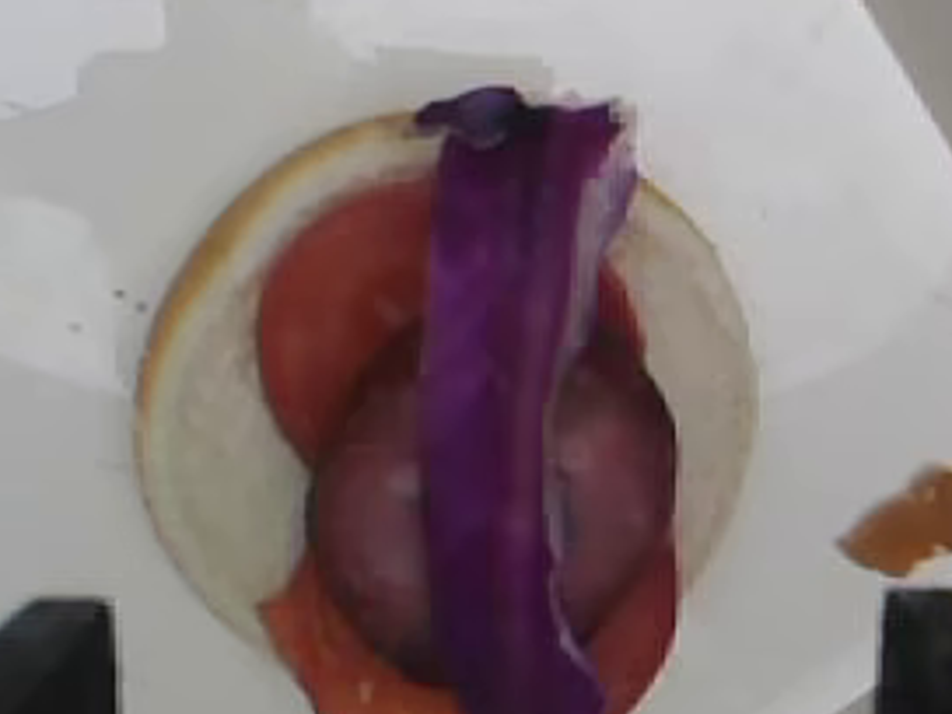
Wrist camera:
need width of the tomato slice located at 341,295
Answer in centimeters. 2.0
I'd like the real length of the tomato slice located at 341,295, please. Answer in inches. 1.5
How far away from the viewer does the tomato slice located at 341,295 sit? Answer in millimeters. 238
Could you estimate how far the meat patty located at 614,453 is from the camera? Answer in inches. 9.1
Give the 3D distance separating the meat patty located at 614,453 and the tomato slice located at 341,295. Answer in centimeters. 4.4
